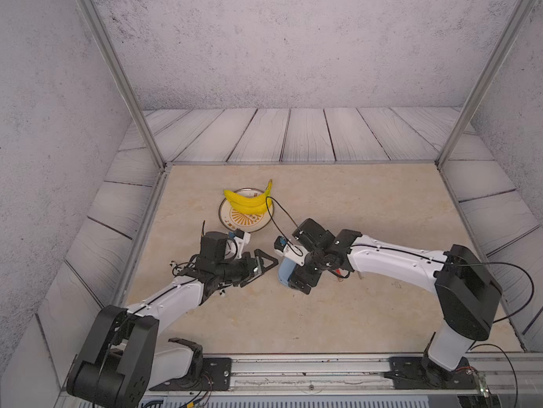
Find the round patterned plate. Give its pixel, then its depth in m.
(233, 218), 1.055 m
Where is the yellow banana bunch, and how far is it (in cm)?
(256, 205), 104.1 cm
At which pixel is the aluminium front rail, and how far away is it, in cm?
(287, 375), 75.6 cm
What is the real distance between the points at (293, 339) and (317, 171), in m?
0.640
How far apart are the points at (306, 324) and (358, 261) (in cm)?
35.2
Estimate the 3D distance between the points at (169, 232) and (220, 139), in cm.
40.8
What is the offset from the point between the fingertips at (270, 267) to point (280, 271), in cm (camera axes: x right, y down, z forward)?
2.7, 1.2, -0.5
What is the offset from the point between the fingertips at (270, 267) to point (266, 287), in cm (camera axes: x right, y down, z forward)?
-1.5, 7.4, 4.9
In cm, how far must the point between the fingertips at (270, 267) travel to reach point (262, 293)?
9.7
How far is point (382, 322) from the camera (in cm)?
83.1
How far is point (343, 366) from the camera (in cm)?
76.0
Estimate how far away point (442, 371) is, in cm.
63.7
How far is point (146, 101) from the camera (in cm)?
105.8
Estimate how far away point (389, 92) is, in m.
1.035
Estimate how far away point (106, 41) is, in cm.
87.5
